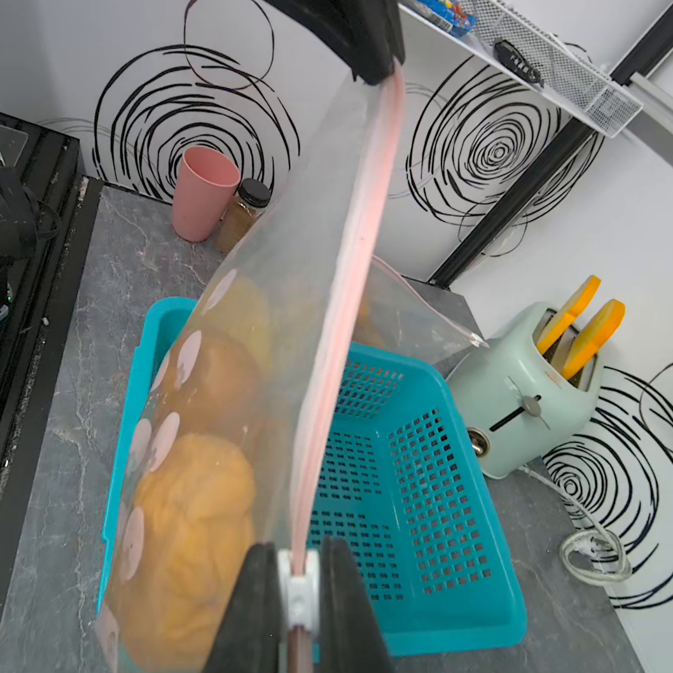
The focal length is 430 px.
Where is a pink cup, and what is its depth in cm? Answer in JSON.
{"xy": [204, 201], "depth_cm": 55.7}
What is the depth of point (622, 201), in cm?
66.9
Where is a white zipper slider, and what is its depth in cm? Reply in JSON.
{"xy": [299, 589], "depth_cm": 8.1}
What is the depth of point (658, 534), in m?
0.551
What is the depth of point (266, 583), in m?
0.079
